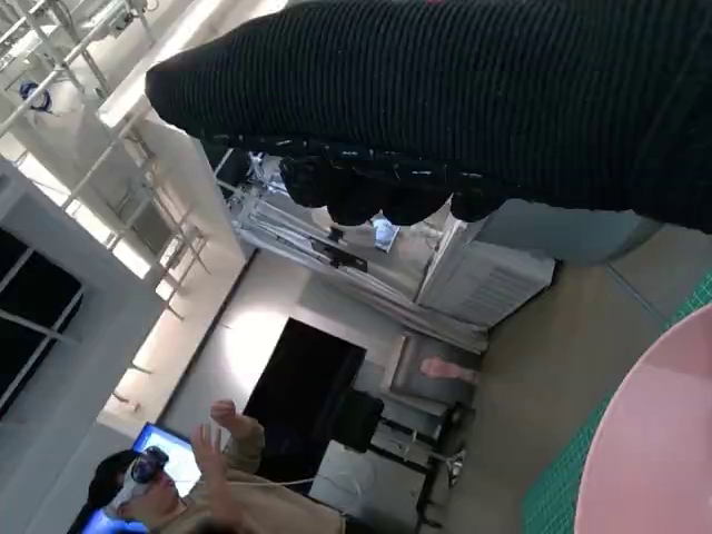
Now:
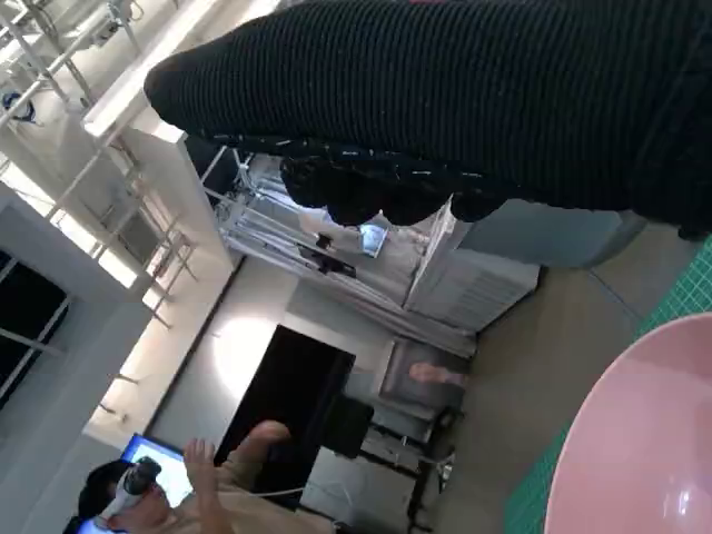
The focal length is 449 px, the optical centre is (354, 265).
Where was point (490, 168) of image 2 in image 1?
on the gripper
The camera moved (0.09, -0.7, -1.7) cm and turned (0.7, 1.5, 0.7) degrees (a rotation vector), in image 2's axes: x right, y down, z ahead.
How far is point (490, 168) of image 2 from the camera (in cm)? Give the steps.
Same point in image 1: it moves with the camera, so can't triangulate
Estimated depth ≈ 6.9 cm
